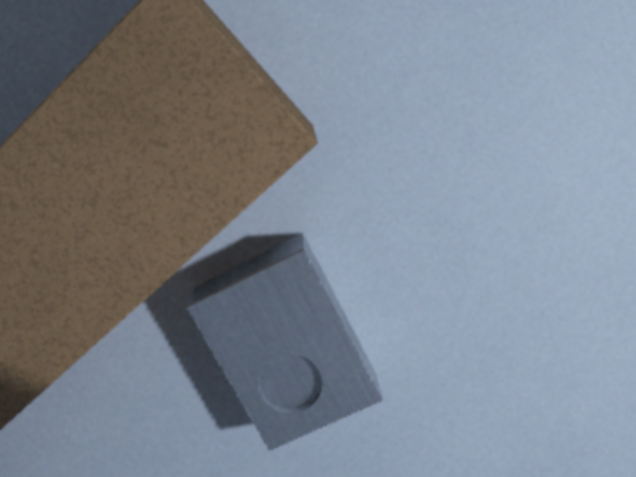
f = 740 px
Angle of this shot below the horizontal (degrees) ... 77
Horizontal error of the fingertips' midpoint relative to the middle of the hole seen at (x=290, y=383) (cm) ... 1.8
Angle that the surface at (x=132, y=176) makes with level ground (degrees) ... 0
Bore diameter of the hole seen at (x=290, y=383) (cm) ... 2.3
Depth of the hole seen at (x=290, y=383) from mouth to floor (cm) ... 0.3
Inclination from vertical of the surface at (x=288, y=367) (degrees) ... 90
